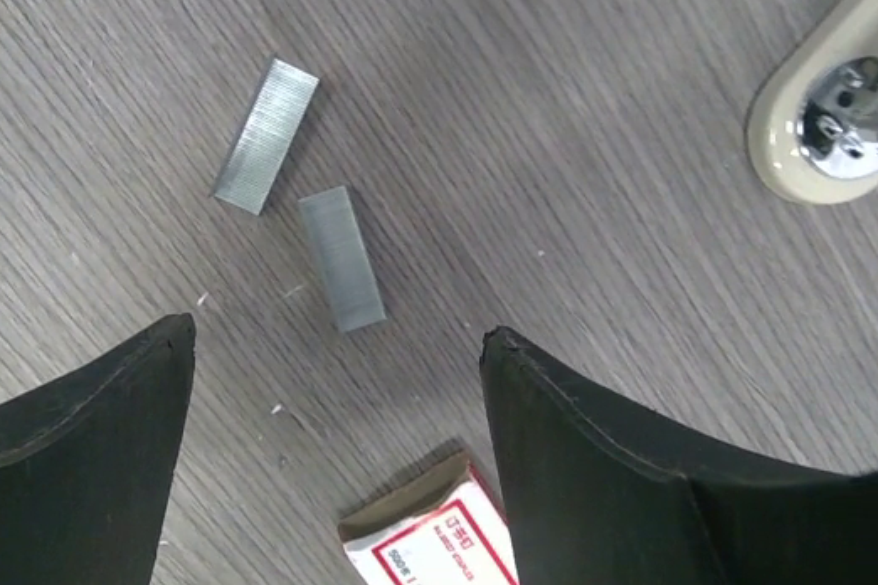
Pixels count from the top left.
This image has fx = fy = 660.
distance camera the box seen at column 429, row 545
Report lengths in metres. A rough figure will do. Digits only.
0.17

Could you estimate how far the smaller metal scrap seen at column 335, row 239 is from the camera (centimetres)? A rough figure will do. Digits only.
16

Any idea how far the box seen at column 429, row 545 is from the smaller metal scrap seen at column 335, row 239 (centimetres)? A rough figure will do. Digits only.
8

